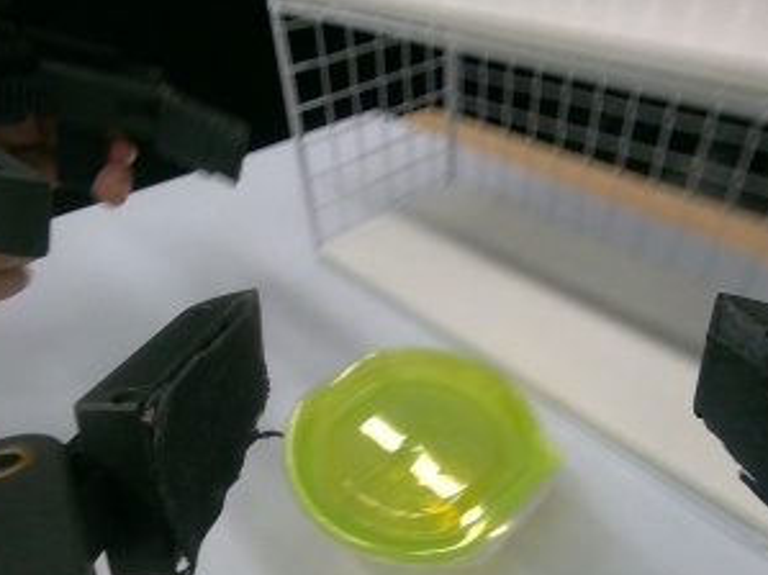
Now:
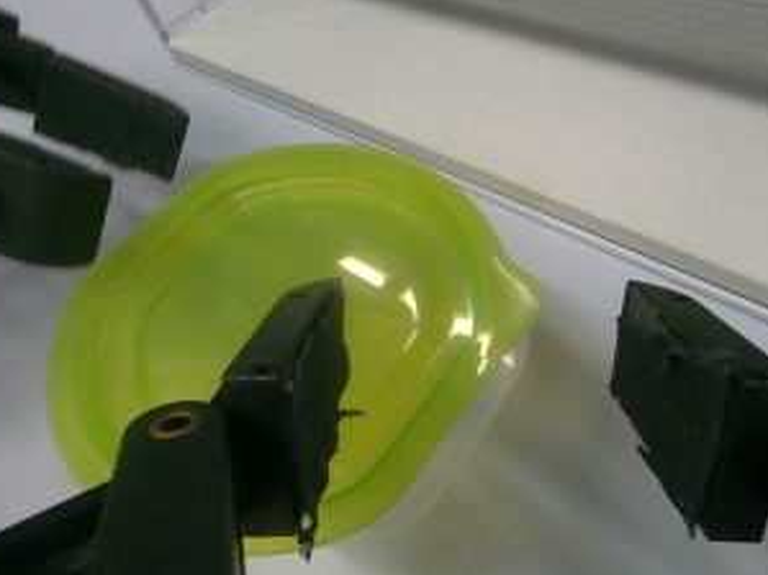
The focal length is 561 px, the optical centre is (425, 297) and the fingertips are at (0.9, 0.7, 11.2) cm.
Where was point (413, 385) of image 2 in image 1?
[470, 510]
